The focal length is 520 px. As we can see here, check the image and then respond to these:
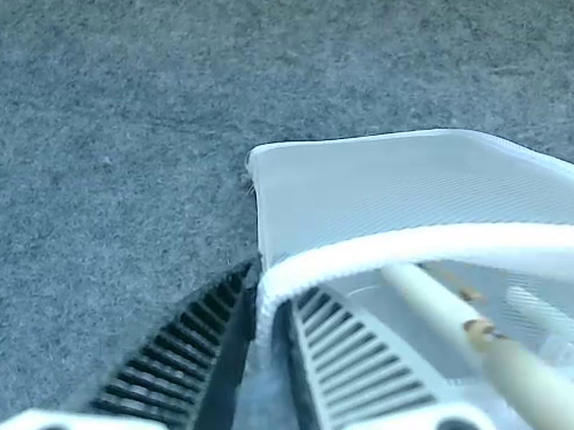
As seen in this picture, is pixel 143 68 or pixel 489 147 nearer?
pixel 489 147

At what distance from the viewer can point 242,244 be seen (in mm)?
298

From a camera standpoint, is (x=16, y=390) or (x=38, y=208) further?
(x=38, y=208)

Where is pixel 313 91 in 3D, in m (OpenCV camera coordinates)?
(0.016, -0.075, 0.313)

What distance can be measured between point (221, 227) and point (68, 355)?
0.366 ft

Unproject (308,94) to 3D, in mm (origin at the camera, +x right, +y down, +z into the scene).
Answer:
(13, -73, 313)

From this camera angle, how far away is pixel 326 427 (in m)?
0.081

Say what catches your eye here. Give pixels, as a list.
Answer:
- cream pen [483,343]
- pouch [418,186]

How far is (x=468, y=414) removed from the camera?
7.7cm

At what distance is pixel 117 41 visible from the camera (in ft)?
1.104

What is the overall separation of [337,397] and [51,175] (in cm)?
28.6

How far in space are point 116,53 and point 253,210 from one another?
14.2 centimetres

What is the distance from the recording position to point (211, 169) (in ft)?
1.019

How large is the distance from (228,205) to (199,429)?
0.224 metres

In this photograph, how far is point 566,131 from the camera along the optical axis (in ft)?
0.954

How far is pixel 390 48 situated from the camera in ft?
1.028

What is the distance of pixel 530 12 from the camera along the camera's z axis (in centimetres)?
30.8

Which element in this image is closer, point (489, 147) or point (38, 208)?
point (489, 147)
